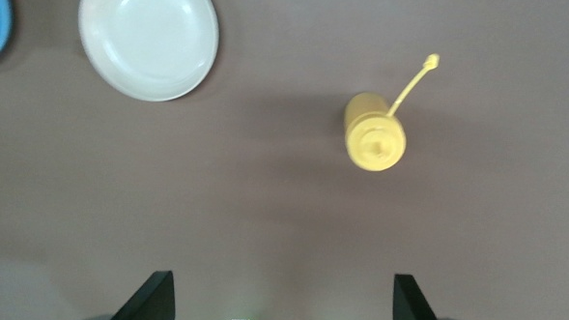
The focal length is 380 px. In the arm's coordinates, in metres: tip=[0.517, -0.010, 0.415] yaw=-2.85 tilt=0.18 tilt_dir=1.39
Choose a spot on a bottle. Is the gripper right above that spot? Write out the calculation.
Bottle: pixel (376, 141)
Where the gripper would land: (323, 110)
Offset right in the picture ≈ 0.062 m
Offset up in the picture ≈ -0.002 m
Picture right, in the arm's axes = (cos(yaw), sin(yaw)) = (cos(-2.85), sin(-2.85)) = (-0.958, -0.287)
Picture up, in the arm's axes = (-sin(yaw), cos(yaw)) = (0.287, -0.958)
Move = offset right * picture right + offset up * picture up = 0.062 * (-0.958, -0.287) + (-0.002) * (0.287, -0.958) = (-0.060, -0.016) m
New position = tip + move = (0.517, -0.010) + (-0.060, -0.016) = (0.457, -0.026) m
Length of the move = sqrt((-0.060)^2 + (-0.016)^2) = 0.062 m
Lined up (within 0.02 m)? 0.062 >= 0.02, so no
